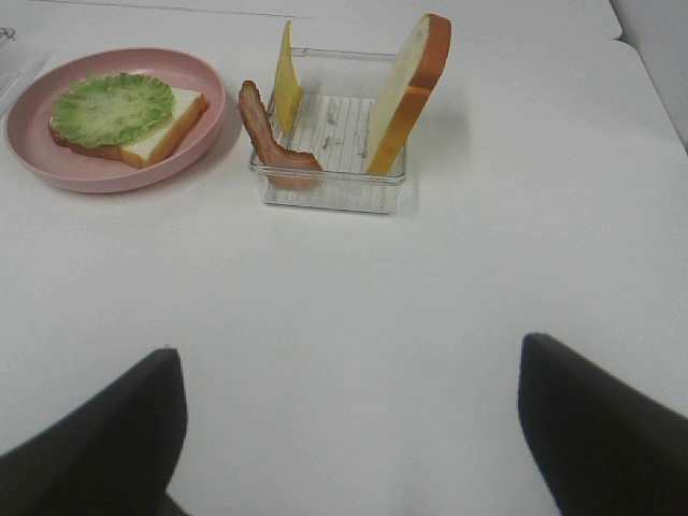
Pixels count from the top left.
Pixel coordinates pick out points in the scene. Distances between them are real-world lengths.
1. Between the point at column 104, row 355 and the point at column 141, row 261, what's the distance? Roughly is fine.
8 cm
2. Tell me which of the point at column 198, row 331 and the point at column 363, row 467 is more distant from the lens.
The point at column 198, row 331
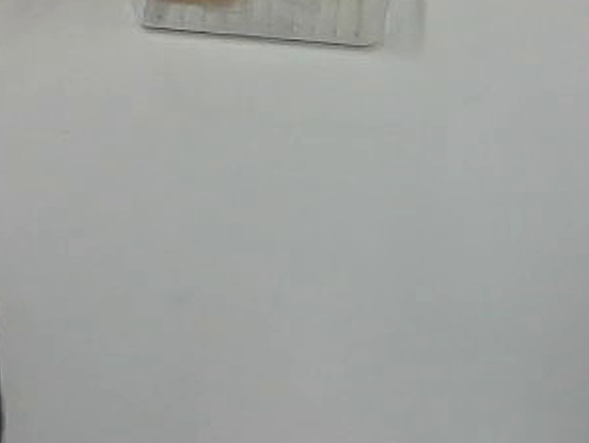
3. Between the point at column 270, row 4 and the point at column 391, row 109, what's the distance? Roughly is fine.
7 cm
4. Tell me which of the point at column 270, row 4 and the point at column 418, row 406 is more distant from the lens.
The point at column 270, row 4
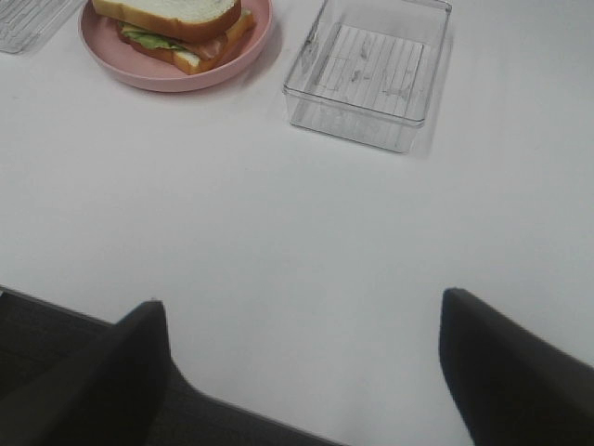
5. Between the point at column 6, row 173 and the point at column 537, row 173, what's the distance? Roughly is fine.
48 cm
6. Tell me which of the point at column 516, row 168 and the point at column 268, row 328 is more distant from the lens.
The point at column 516, row 168
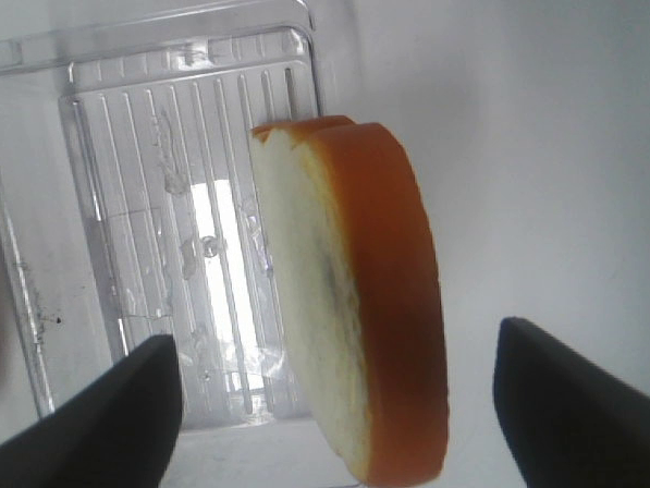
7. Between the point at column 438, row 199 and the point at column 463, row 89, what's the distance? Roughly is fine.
5 cm
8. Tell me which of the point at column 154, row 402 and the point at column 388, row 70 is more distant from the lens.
The point at column 388, row 70
